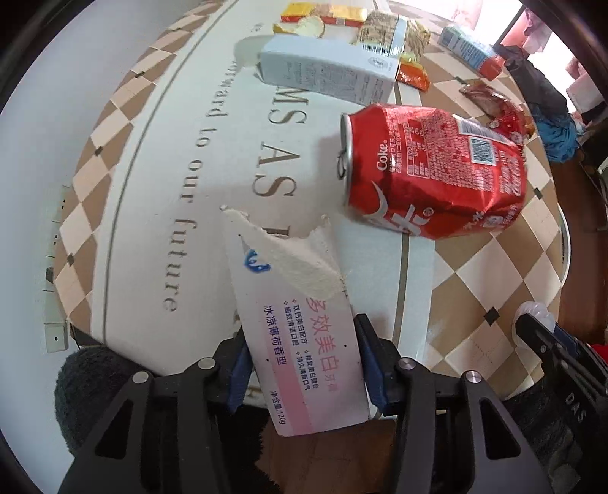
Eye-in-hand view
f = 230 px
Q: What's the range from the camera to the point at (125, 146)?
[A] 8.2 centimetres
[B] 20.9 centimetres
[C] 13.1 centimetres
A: C
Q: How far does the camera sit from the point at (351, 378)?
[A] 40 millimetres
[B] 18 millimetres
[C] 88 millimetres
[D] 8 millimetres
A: C
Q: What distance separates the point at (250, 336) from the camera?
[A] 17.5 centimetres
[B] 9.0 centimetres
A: B
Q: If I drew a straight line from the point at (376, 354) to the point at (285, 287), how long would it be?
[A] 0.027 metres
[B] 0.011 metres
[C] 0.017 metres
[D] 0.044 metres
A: D
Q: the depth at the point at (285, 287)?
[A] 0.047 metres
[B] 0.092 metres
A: B
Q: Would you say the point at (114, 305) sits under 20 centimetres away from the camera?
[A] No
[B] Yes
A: B
